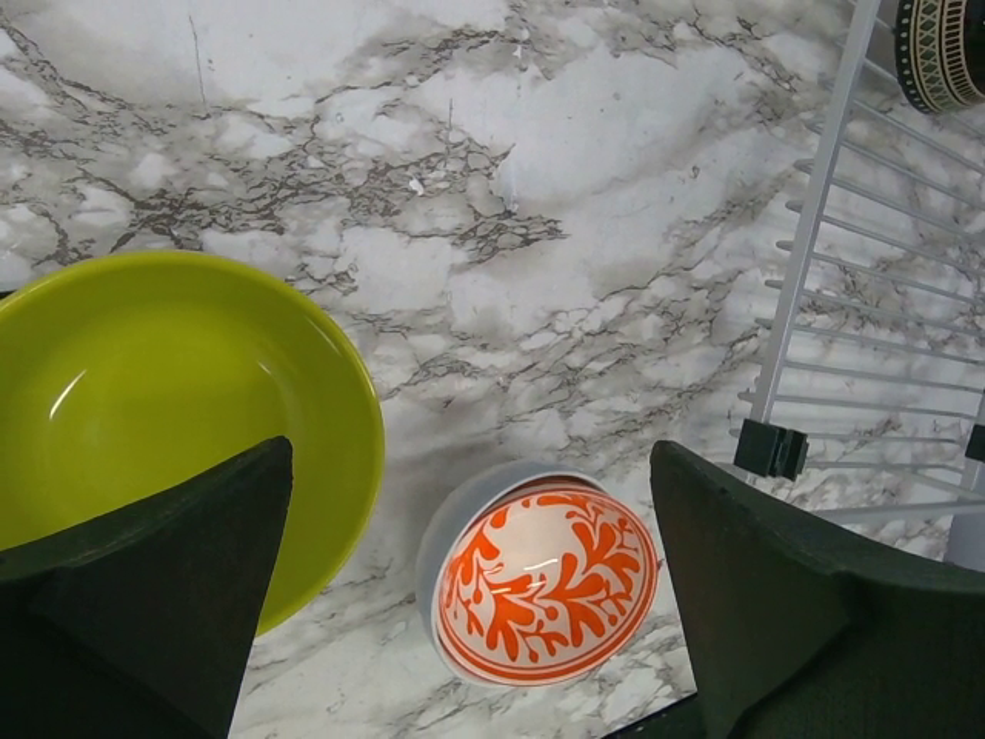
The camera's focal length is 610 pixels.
Projected onto the approach axis, the distance from the fingertips to the white bowl seen at (480,491) comes to 2.4 inches.
Seen from the wrist camera, the lime green bowl seen at (151,365) is offset from the fingertips by 4.1 inches left.
With the gripper as reference, the orange bowl seen at (548,584) sits to the right.
